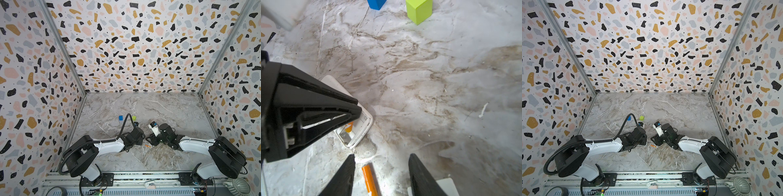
- depth to the held battery located at (349, 127): 157 millimetres
- proximity winner point (297, 171) vs point (261, 102): Point (261, 102)
- point (302, 38) distance from viewpoint: 299 millimetres
- distance camera to point (466, 81): 148 millimetres
- deeper object, point (396, 114) vs point (281, 32): Point (281, 32)
- depth of the remote control located at (363, 134): 157 millimetres
